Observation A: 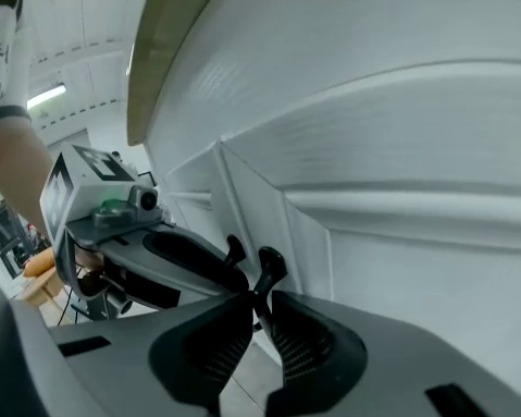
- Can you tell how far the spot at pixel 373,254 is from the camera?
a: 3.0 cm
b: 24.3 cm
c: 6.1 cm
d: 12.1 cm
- c: 6.1 cm
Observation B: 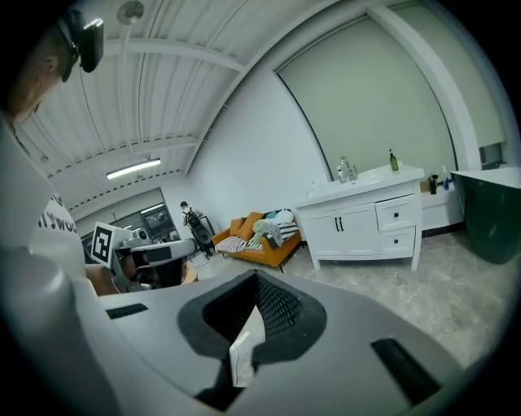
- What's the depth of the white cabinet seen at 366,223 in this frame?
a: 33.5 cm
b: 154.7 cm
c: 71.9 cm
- c: 71.9 cm
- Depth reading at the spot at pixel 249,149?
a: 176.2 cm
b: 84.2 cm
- a: 176.2 cm
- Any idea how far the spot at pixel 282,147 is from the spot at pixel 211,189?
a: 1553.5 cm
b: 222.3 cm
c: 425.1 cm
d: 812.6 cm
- b: 222.3 cm
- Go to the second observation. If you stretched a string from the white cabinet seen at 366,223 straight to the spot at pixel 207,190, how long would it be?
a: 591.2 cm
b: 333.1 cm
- b: 333.1 cm
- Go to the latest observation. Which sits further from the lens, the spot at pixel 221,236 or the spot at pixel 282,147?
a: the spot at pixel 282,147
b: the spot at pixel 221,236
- b: the spot at pixel 221,236
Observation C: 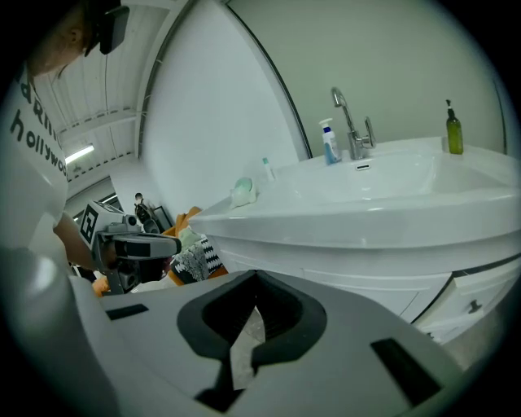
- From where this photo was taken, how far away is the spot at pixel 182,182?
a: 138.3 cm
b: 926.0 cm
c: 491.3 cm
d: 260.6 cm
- a: 138.3 cm
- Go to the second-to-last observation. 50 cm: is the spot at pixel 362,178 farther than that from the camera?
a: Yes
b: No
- a: Yes
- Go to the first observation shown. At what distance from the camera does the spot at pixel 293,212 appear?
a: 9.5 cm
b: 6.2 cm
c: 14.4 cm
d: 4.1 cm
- a: 9.5 cm
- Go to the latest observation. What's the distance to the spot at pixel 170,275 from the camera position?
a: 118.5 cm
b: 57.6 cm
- b: 57.6 cm
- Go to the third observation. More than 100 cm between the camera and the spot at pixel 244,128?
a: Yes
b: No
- b: No
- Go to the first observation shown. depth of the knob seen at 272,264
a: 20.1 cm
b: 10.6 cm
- b: 10.6 cm
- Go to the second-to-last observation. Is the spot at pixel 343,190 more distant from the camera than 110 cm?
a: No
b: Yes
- a: No
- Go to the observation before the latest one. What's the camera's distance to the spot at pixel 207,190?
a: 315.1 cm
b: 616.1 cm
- a: 315.1 cm
